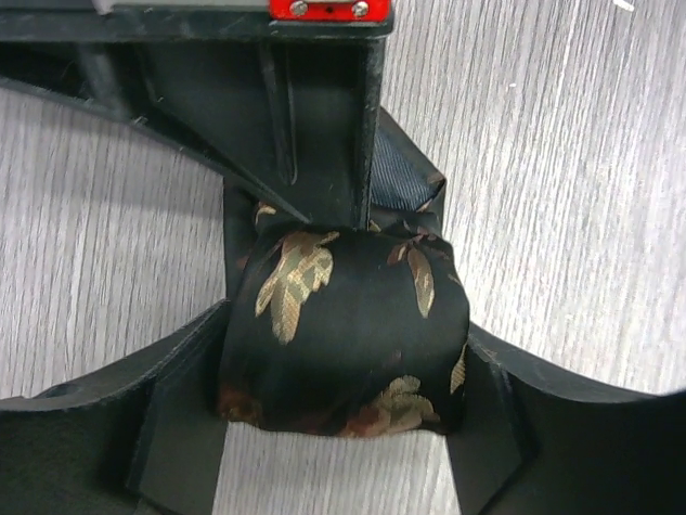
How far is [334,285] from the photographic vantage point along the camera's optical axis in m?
0.105

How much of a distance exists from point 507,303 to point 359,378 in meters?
0.091

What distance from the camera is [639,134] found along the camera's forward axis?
168 mm

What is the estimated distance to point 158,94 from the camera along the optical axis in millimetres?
106

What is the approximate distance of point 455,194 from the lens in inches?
6.43

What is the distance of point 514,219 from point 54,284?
0.174m

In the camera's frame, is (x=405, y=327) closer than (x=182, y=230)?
Yes

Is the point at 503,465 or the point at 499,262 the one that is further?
the point at 499,262

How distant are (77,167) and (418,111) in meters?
0.127

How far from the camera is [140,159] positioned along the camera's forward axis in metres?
0.155

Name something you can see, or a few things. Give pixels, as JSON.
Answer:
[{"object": "dark tie", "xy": [344, 335]}]

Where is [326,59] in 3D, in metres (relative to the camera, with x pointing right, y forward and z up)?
(-0.004, 0.096, 0.045)

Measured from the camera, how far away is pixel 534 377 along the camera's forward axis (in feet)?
0.263

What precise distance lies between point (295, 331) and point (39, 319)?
0.113 m

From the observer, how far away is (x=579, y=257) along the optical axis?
0.552ft

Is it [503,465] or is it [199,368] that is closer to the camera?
[503,465]

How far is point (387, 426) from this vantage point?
10.3cm

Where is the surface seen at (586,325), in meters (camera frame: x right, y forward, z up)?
(0.098, 0.170, -0.028)
